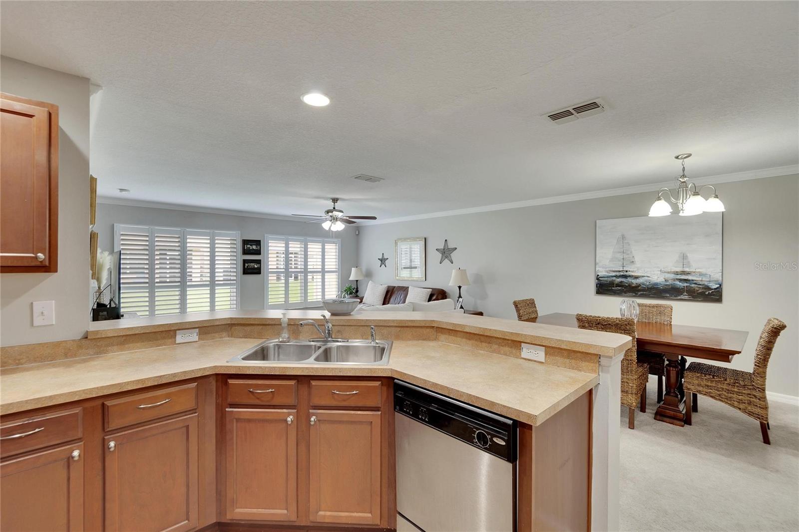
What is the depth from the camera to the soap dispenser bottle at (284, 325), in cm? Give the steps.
Opposite edges: (284, 311), (284, 342)
Actual span across the view ≈ 21.1 cm
Span in pixels = 342 - 311 = 31 px
Focal length ≈ 360 px
Depth = focal length × actual span / span in pixels = 360 × 21.1 / 31 = 245.0 cm
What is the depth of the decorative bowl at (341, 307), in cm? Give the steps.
Opposite edges: (322, 303), (359, 302)
Actual span across the view ≈ 27.5 cm
Span in pixels = √((359 - 322)² + (303 - 302)²) = 37 px
Depth = focal length × actual span / span in pixels = 360 × 27.5 / 37 = 267.6 cm
